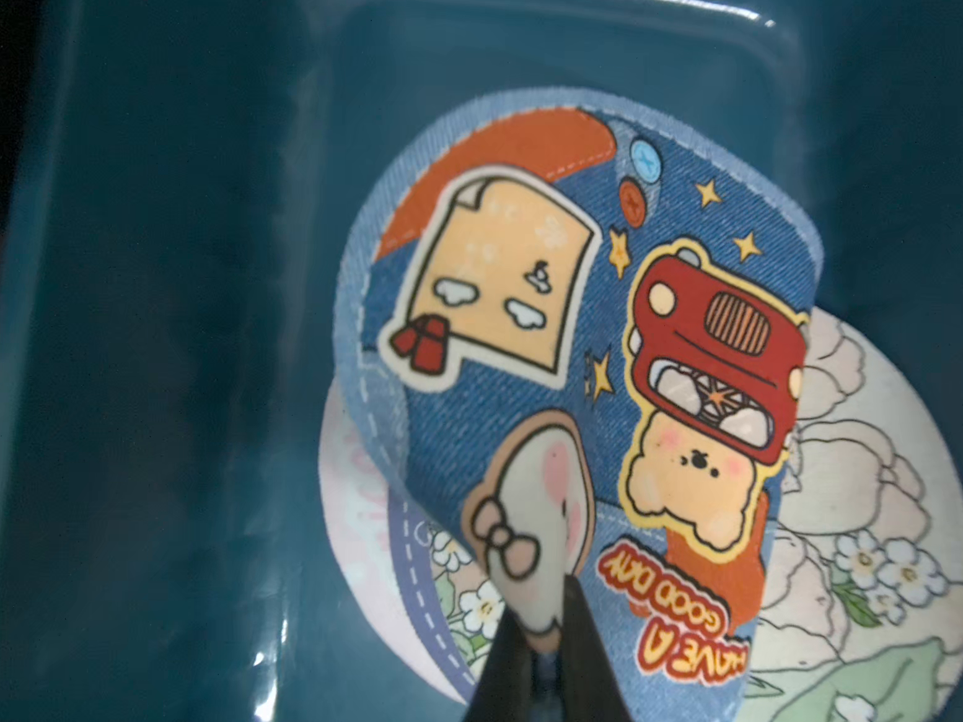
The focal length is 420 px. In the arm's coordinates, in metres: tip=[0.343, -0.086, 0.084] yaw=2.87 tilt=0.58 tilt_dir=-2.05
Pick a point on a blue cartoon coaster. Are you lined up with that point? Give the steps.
Blue cartoon coaster: pixel (579, 278)
Where the gripper would land: (543, 591)
Gap right in the picture ≈ 0.008 m
Gap up in the picture ≈ 0.068 m
Picture right, in the arm's axes = (cos(yaw), sin(yaw)) = (cos(2.87), sin(2.87)) = (-0.963, 0.268)
Picture up, in the arm's axes = (-sin(yaw), cos(yaw)) = (-0.268, -0.963)
Move = gap right · picture right + gap up · picture up = 0.008 · (-0.963, 0.268) + 0.068 · (-0.268, -0.963) = (-0.026, -0.063) m
Target = tip + move = (0.343, -0.086) + (-0.026, -0.063) = (0.317, -0.149) m
Length of the move = √((-0.026)² + (-0.063)²) = 0.068 m
Lined up (within 0.02 m)? 0.068 ≥ 0.02, so no
